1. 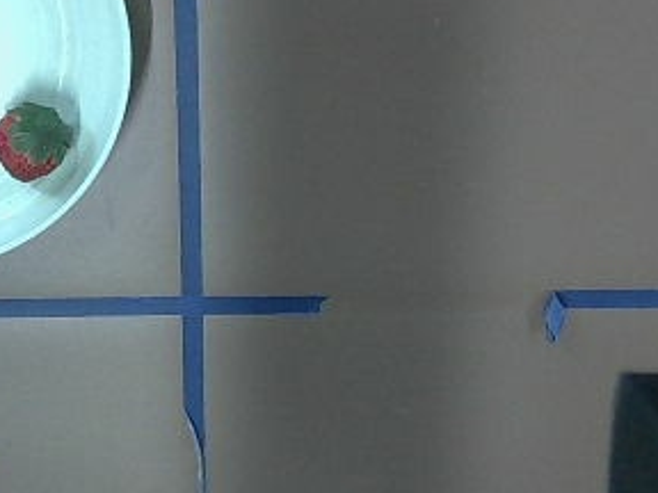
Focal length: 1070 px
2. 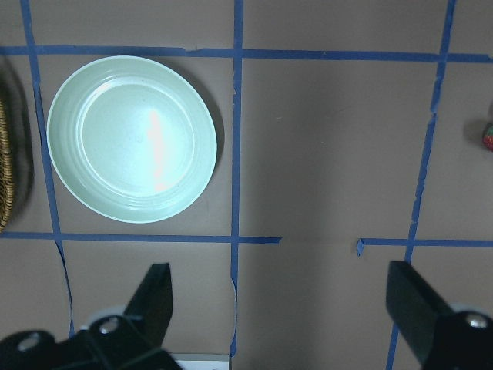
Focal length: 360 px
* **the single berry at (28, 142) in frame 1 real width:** 3 cm
